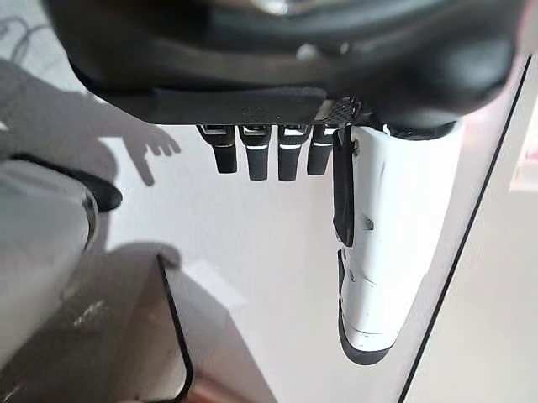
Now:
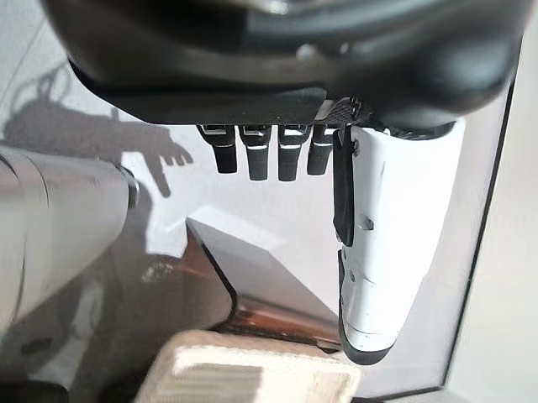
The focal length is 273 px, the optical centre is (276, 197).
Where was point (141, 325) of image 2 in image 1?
[66, 359]
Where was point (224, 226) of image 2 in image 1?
[192, 270]
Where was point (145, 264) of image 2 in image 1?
[96, 292]
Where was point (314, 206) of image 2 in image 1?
[285, 271]
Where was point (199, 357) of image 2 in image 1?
out of view
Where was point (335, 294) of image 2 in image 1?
[279, 368]
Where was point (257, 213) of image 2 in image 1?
[229, 265]
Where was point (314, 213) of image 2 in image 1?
[283, 279]
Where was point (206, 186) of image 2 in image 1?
[188, 226]
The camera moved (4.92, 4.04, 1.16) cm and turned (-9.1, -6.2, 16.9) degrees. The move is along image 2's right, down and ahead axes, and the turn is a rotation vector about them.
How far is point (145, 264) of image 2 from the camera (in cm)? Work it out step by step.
In image 1: (96, 292)
Lens distortion: small
With the camera's turn undone = (96, 292) rotated by (9.1, 6.2, -16.9) degrees = (168, 281)
Parallax in x = 168 - 145 = 23 px
Pixels from centre = 168 - 276 = -108 px
Depth = (focal length × move right - pixels from centre × move ahead) / parallax = (273 × 4.92 - (-108) × 1.16) / 23 = (1343.16 - (-125.28)) / 23 = 1468.44 / 23 = 63.8 cm
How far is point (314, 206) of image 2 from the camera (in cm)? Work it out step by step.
In image 1: (285, 271)
Lens distortion: small
With the camera's turn undone = (285, 271) rotated by (9.1, 6.2, -16.9) degrees = (328, 217)
Parallax in x = 328 - 314 = 14 px
Pixels from centre = 328 - 276 = 52 px
Depth = (focal length × move right - pixels from centre × move ahead) / parallax = (273 × 4.92 - 52 × 1.16) / 14 = (1343.16 - 60.32) / 14 = 1282.84 / 14 = 91.6 cm
